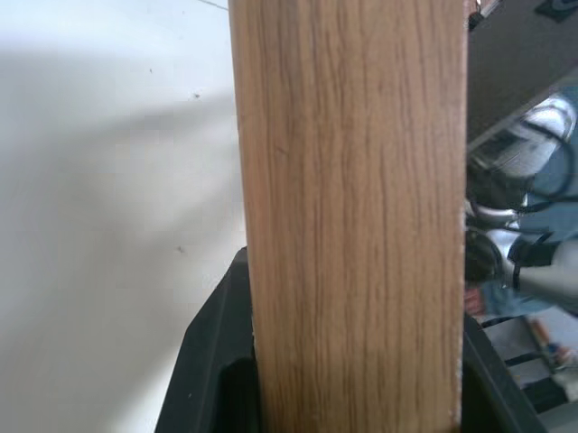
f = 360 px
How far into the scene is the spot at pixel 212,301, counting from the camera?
7.5 cm.

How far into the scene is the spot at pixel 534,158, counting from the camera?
27.9 cm.

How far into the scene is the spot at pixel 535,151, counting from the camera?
27.2 cm.

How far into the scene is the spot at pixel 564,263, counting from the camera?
33.1 cm.

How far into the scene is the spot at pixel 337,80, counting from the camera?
5.5 cm.

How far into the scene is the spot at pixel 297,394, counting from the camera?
5.8 cm.

